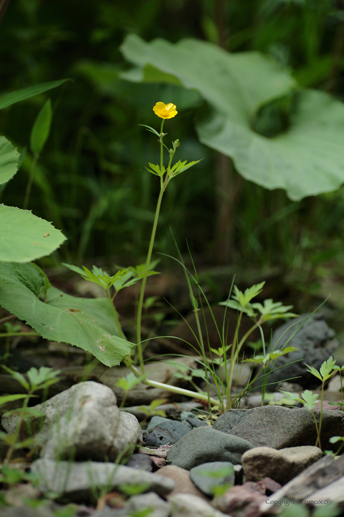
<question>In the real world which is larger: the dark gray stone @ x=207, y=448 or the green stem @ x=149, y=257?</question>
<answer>green stem</answer>
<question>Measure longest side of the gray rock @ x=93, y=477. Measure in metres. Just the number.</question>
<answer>0.091</answer>
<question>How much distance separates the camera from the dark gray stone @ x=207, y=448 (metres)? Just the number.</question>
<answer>0.404</answer>
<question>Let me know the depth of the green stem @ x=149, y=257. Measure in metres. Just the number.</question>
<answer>0.468</answer>
